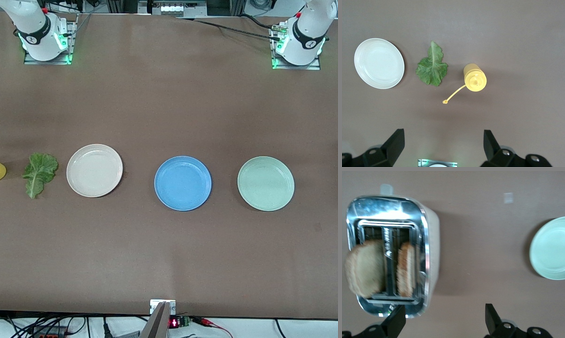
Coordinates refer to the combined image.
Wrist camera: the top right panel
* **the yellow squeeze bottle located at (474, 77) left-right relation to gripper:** right
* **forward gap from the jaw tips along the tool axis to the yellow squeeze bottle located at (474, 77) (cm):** 21.5
